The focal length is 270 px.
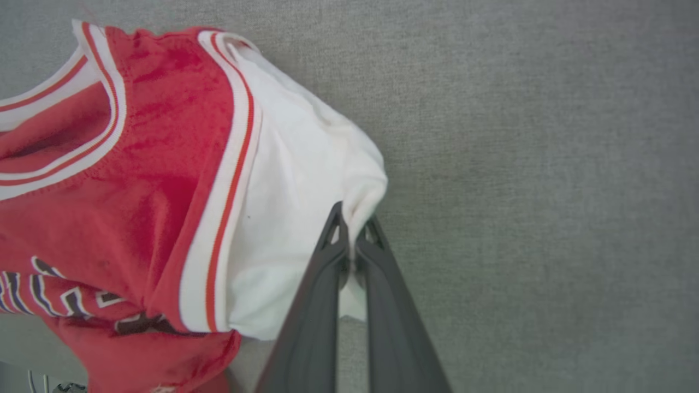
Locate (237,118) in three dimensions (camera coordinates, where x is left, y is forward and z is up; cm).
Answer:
(5.4, 13.1, 3.7)

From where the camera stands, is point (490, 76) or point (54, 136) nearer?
point (490, 76)

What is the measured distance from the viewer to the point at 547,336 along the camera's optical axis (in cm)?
12.7

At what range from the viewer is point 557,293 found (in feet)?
0.415

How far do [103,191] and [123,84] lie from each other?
60 millimetres

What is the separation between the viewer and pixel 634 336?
119 mm

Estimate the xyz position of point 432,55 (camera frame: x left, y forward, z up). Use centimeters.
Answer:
(-4.3, 13.5, 7.0)

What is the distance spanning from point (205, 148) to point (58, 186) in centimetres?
8.8

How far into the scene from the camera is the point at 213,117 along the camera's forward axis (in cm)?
13.7

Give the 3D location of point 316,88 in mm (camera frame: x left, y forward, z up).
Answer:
(17, 142, 56)

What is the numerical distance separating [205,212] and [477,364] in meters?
0.155

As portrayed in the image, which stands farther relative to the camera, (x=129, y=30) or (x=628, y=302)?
(x=129, y=30)

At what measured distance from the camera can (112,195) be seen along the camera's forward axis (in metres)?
0.124

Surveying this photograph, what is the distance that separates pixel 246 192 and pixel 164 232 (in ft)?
0.130

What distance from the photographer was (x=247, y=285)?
0.115m

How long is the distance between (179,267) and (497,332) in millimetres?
154

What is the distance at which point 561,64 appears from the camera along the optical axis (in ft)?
0.416

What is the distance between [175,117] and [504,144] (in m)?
0.173

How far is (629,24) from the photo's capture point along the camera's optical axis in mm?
123

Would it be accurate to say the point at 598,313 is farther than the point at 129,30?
No

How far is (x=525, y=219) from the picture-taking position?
0.423ft
